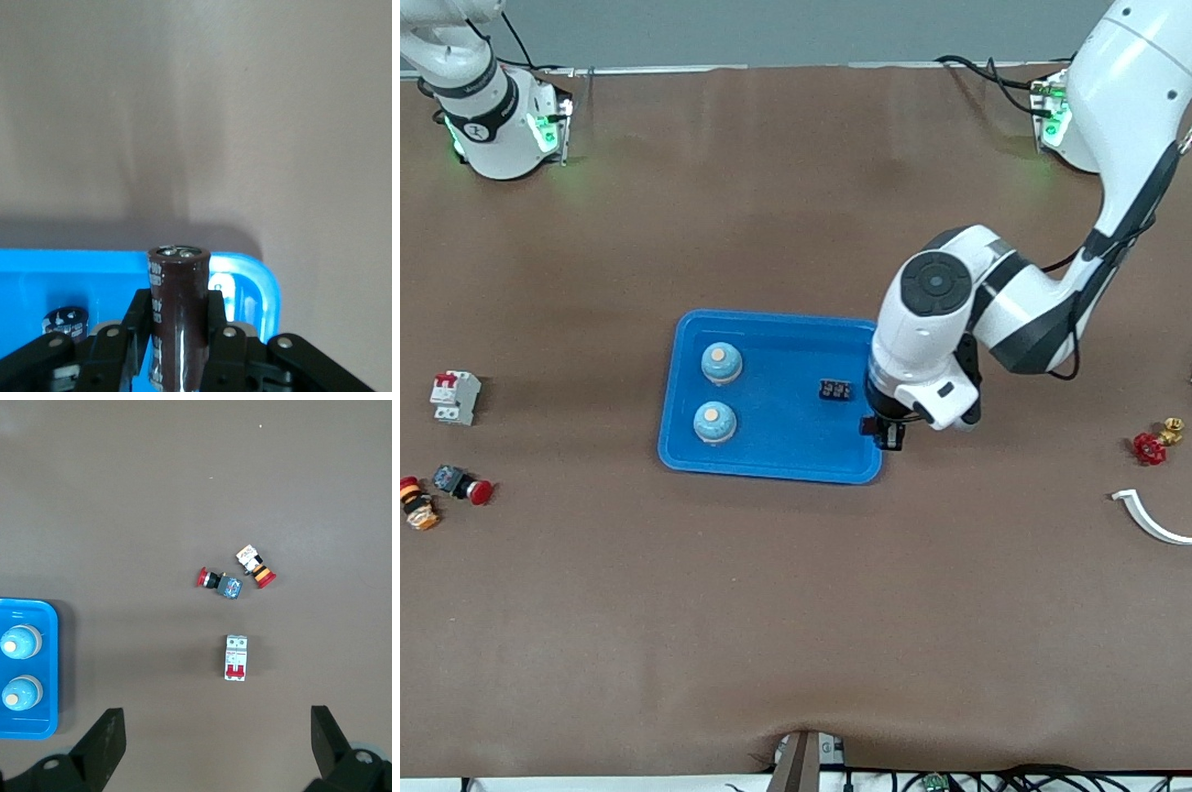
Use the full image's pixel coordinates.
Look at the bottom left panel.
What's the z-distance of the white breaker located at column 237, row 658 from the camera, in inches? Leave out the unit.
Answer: 21.1
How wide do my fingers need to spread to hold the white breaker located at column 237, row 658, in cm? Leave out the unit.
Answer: 3.7
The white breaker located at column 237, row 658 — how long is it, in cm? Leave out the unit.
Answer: 7.7
